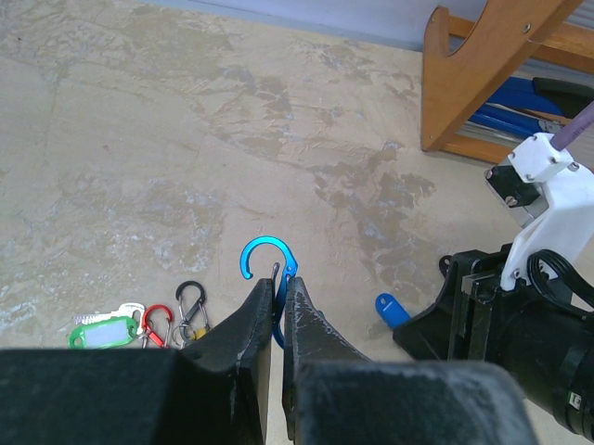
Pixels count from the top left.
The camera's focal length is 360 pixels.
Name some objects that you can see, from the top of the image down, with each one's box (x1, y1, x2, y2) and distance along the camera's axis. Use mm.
wooden rack: [421, 0, 594, 163], 323 mm
black carabiner: [175, 281, 210, 343], 284 mm
silver metal key: [73, 302, 146, 335], 282 mm
red carabiner: [141, 304, 173, 349], 277 mm
green key tag: [69, 316, 138, 350], 273 mm

